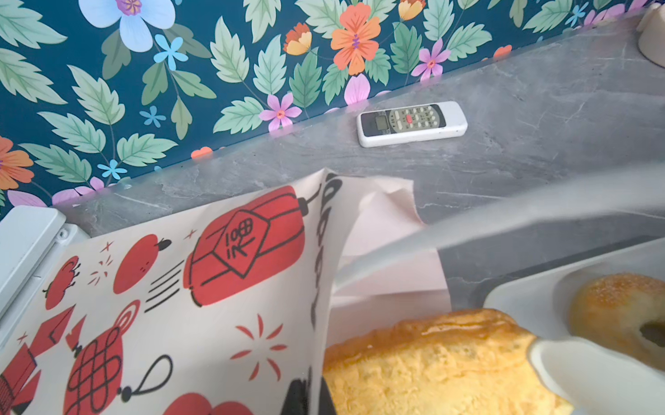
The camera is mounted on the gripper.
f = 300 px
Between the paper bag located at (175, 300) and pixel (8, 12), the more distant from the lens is pixel (8, 12).
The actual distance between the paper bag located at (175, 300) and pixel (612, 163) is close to 45 centimeters.
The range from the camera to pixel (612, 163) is 36 centimeters.
